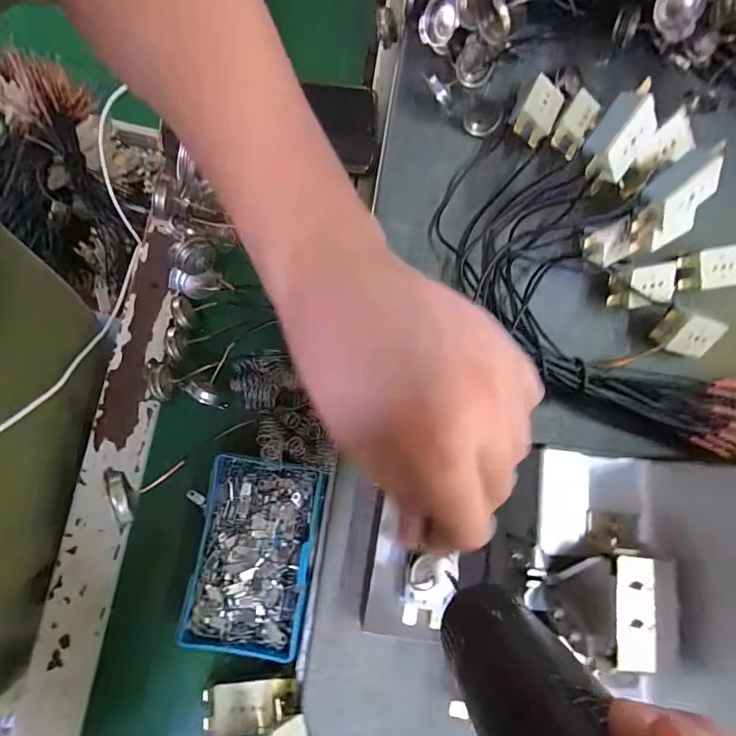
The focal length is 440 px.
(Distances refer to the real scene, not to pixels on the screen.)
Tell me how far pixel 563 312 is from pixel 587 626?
20.6cm

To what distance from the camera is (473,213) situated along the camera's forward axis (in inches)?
13.12

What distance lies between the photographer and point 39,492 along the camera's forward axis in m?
0.295

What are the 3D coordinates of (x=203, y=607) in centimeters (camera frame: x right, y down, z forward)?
(-10.1, 14.8, 27.3)

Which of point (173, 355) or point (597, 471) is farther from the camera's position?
point (173, 355)

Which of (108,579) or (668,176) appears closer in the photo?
(668,176)

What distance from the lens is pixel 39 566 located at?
0.292 metres

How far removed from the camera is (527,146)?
32.9cm

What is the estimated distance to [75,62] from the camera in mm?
653

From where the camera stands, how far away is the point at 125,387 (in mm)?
309

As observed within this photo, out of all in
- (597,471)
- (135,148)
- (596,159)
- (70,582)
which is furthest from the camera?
(135,148)

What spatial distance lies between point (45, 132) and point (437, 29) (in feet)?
1.960

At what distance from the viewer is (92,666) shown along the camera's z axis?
10.88 inches

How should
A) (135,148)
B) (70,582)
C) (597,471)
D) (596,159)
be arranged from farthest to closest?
(135,148) → (70,582) → (596,159) → (597,471)

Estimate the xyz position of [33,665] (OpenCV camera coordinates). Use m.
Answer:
(-0.207, 0.184, 0.274)

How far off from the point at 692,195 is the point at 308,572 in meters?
0.328

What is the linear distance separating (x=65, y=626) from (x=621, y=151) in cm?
44.3

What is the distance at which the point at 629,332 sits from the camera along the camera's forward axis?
0.329 metres

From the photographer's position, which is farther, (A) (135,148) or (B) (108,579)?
(A) (135,148)

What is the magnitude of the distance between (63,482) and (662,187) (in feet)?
1.414

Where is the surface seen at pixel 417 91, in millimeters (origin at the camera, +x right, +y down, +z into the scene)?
(38, -210, 337)

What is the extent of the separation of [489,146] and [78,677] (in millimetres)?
456

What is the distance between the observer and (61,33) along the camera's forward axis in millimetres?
615
